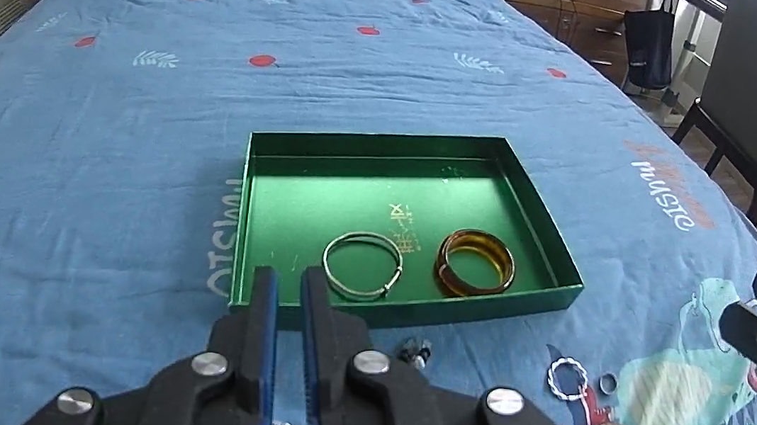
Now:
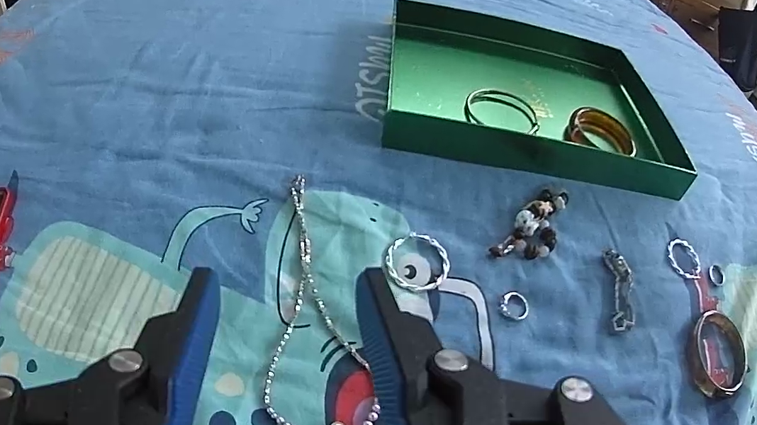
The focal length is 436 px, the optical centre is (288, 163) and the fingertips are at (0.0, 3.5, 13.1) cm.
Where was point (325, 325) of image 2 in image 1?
out of view
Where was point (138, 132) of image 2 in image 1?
[16, 327]
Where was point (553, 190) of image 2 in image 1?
[413, 347]
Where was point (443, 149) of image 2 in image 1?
[294, 324]
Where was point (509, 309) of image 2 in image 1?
out of view
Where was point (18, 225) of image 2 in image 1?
out of view
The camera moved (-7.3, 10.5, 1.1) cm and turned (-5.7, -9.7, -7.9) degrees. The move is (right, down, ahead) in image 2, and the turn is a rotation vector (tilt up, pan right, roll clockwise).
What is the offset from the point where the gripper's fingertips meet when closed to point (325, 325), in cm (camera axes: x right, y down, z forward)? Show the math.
Same point in image 1: out of view, so can't triangulate
Estimated depth ≈ 23.4 cm
Right of the camera ≈ 2.1 cm
Down from the camera ≈ 9.1 cm
Offset = (right, down, depth) - fingertips = (2.1, 9.1, 23.4) - (0.0, 3.5, 13.1) = (2.1, 5.6, 10.3) cm
Between the fingers? no
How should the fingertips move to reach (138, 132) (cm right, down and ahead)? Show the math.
Same point in image 1: (16, 327)
Lens distortion: too large to triangulate
Estimated depth ≈ 34.3 cm
Right of the camera ≈ -12.3 cm
Down from the camera ≈ -2.6 cm
Offset = (right, down, depth) - fingertips = (-12.3, -2.6, 34.3) - (0.0, 3.5, 13.1) = (-12.3, -6.1, 21.2) cm
Between the fingers? no
